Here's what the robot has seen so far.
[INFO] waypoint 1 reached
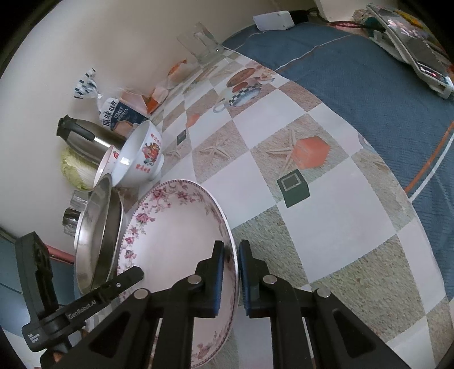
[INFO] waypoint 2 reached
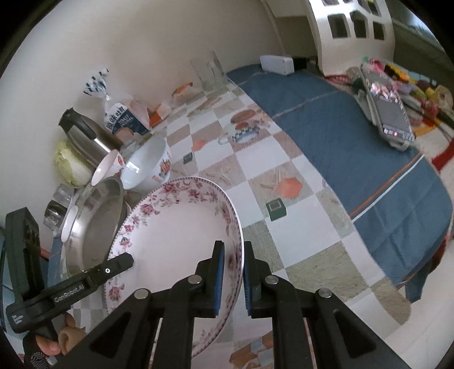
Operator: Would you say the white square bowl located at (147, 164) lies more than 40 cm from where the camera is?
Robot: No.
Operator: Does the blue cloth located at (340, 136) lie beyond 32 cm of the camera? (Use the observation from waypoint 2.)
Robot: No.
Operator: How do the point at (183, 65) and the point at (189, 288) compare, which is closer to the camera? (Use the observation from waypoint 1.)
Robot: The point at (189, 288).
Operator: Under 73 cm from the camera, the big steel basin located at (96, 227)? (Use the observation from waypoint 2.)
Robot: Yes.
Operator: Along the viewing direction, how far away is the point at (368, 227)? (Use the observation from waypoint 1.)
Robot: 8.3 cm.
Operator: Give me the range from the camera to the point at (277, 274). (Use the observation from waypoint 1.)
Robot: 10.9 cm.
